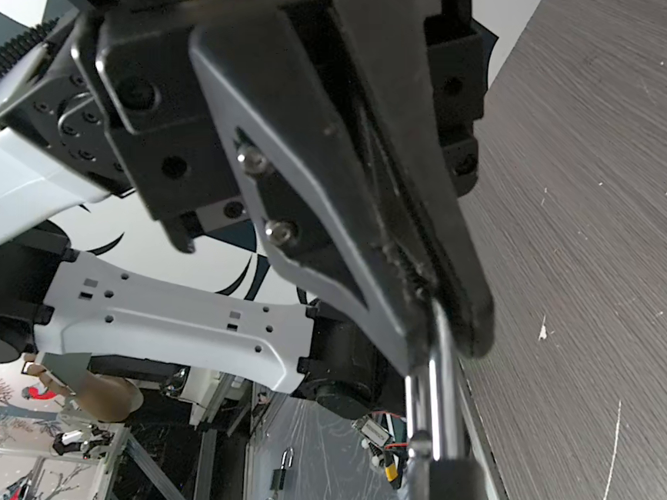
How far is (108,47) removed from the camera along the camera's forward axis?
0.121 metres

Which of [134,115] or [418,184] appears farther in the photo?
[134,115]

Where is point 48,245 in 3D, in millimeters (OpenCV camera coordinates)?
(-204, -3, 443)

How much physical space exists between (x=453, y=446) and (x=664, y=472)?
0.284 metres

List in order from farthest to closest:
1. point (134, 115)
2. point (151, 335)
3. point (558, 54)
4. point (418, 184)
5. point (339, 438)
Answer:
point (339, 438)
point (558, 54)
point (151, 335)
point (134, 115)
point (418, 184)

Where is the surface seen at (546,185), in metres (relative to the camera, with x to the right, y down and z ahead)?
(0.205, -0.058, 0.465)

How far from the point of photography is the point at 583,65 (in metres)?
0.466

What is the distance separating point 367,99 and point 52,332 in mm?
393

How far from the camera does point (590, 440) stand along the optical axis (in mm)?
334

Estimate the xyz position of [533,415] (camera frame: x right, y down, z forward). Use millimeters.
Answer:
(161, 126, 392)

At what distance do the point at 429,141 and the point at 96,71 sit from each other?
0.254 ft

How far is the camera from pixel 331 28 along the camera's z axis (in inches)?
4.59

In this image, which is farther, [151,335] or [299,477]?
[299,477]

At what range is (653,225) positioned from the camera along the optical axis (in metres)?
0.336

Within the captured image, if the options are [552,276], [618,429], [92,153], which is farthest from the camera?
[552,276]

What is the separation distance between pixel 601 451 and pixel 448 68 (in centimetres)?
29.1

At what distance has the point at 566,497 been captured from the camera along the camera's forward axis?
1.114ft

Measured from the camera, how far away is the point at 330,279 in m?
0.123

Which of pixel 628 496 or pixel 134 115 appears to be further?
pixel 628 496

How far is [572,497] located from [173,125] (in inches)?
13.47

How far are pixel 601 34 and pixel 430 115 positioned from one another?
1.484 ft

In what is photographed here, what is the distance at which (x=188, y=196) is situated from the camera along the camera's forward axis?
15.2 cm

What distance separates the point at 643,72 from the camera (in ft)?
1.269
